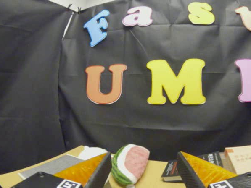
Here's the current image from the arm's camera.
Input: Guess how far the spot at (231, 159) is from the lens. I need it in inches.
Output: 13 in
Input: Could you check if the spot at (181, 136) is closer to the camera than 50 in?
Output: Yes
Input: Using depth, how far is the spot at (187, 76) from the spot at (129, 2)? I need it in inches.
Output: 37 in
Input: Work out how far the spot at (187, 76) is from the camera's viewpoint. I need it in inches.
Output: 29 in
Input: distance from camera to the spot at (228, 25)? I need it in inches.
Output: 23 in
